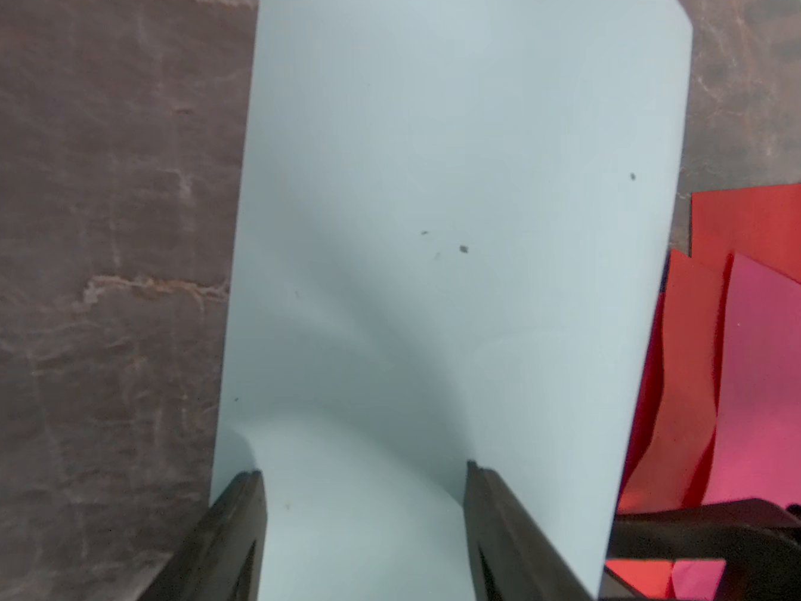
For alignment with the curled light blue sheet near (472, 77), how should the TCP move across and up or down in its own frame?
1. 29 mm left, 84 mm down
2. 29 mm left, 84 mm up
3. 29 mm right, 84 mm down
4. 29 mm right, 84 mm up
4. 29 mm right, 84 mm up
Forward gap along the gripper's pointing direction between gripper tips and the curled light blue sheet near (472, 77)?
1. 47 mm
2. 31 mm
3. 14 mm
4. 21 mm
1. 47 mm
